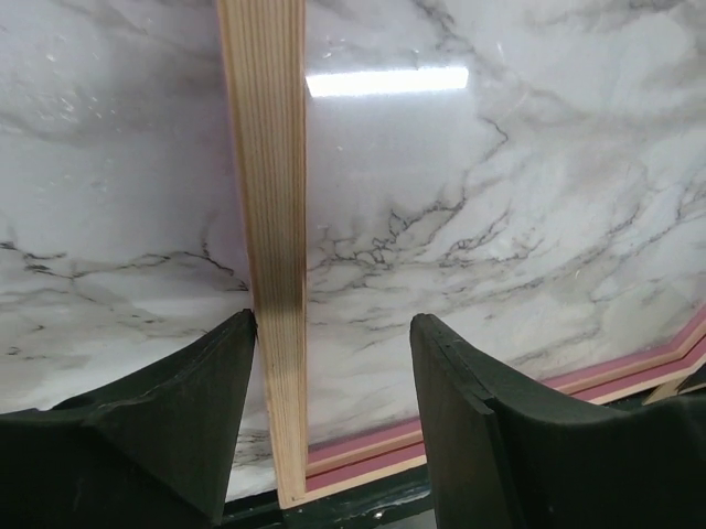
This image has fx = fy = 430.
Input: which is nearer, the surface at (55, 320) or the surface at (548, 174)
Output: surface at (55, 320)
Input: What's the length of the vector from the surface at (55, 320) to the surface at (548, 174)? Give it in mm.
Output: 186
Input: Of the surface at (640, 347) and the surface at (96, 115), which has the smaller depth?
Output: surface at (96, 115)
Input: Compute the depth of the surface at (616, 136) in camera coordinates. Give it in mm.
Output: 166
